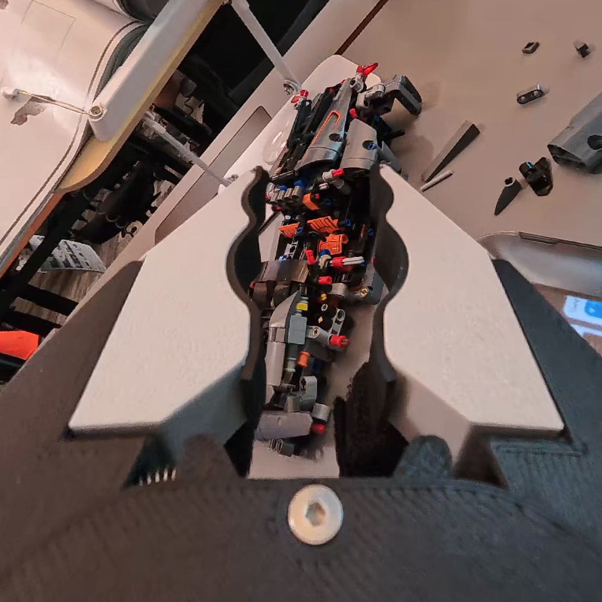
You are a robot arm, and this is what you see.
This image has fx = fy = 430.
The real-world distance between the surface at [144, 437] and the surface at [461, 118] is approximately 29.6 cm.
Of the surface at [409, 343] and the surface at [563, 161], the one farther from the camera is the surface at [563, 161].
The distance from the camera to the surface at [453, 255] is 9.3 cm.
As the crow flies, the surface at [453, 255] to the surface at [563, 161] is 17.2 cm.
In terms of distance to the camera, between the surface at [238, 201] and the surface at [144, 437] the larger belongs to the surface at [238, 201].
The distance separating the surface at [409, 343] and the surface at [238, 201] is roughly 5.9 cm.
